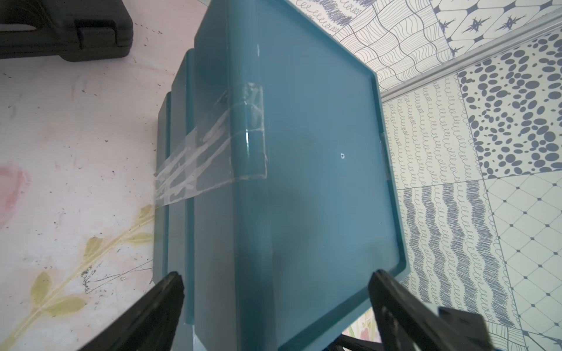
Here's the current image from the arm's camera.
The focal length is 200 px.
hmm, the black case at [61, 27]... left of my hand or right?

left

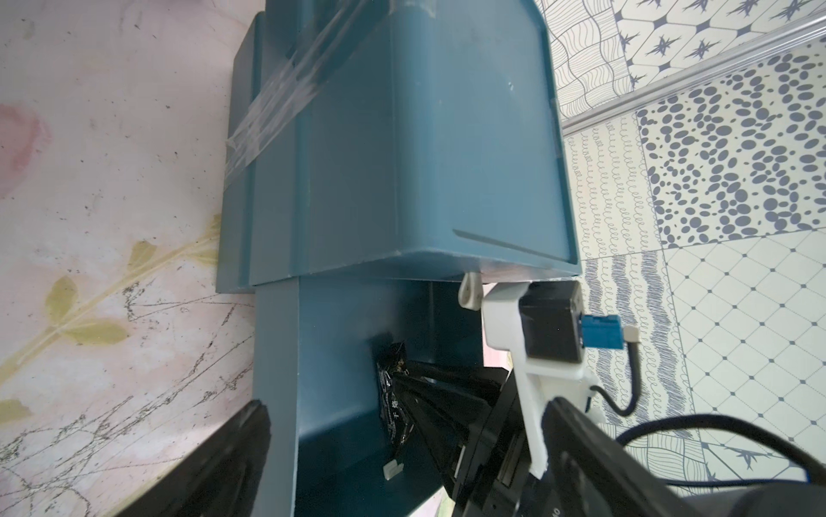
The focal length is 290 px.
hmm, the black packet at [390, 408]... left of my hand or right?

left

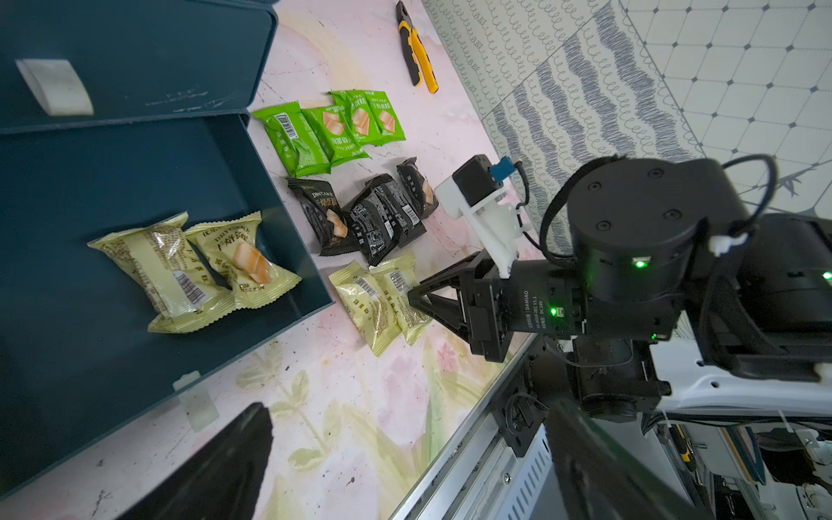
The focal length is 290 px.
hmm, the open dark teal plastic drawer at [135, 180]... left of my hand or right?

left

